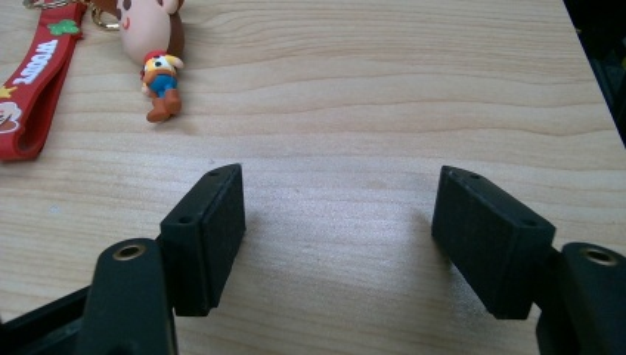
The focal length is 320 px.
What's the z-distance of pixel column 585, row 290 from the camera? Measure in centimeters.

5.1 cm

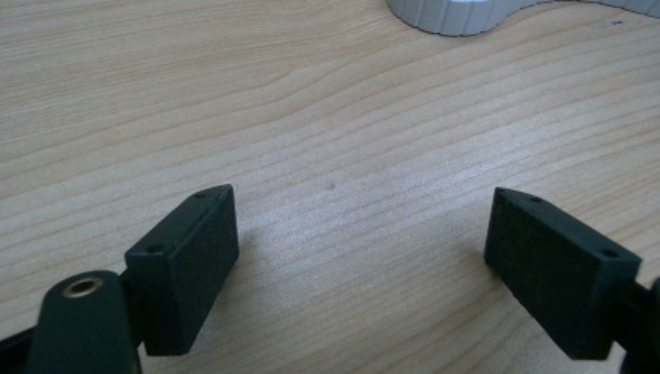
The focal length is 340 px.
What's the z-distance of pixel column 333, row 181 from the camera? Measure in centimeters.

12.2 cm

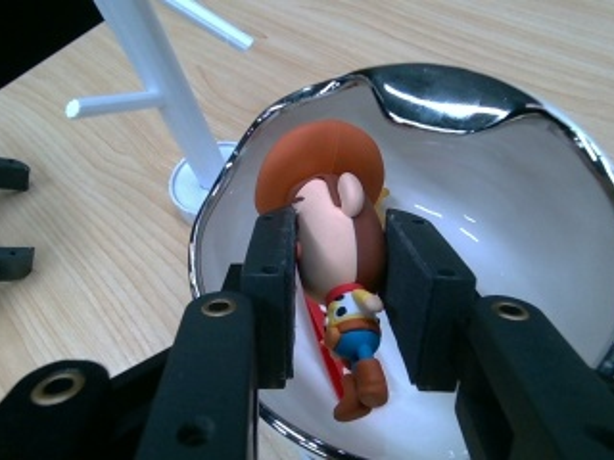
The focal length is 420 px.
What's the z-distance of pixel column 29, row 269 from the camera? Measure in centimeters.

25.6 cm

